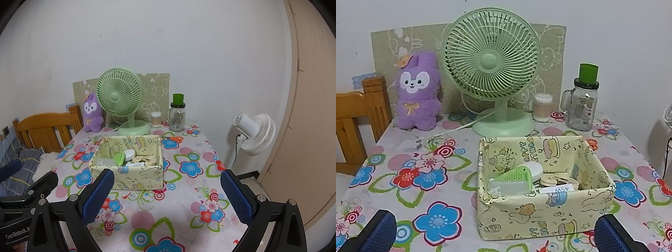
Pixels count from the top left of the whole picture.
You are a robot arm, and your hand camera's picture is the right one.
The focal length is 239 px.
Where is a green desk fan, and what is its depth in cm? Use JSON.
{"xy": [491, 67], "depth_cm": 48.2}
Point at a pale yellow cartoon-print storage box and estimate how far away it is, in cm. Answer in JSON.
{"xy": [545, 218], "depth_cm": 32.3}
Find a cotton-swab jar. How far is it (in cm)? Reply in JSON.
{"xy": [542, 107], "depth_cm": 69.0}
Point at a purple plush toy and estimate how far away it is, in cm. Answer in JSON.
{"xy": [416, 91], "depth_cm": 62.4}
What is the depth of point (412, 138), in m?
0.625
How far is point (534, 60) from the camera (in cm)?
49.0
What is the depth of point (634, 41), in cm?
66.7
